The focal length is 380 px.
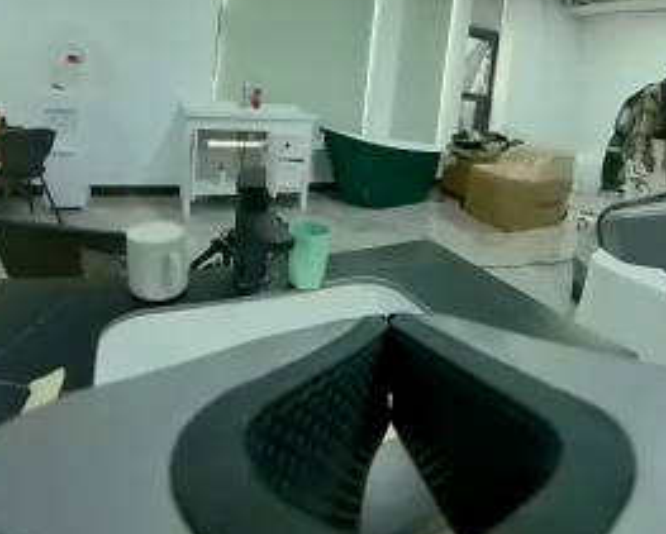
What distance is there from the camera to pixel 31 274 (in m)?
1.022

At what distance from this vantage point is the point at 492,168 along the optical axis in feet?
9.995

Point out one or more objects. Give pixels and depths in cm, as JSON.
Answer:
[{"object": "cup", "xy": [305, 256], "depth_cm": 59.7}]

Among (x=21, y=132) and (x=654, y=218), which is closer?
(x=654, y=218)

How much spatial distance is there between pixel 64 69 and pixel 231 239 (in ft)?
5.853

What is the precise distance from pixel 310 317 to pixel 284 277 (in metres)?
0.093

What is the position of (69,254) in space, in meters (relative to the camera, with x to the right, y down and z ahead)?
(-0.726, 0.007, 0.996)

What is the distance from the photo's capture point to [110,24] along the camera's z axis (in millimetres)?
2317

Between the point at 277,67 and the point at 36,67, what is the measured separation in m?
1.977

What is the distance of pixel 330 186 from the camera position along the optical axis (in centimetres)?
359.1

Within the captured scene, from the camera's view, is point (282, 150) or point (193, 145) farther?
point (282, 150)

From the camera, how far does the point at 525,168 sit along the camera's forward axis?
295.4cm

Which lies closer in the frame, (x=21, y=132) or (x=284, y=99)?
(x=21, y=132)

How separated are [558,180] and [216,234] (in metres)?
2.741

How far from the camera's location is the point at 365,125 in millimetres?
3651

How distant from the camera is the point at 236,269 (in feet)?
2.027

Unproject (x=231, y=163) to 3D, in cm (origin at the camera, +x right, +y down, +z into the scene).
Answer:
(-87.7, -84.5, 315.2)

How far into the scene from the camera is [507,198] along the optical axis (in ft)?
9.409
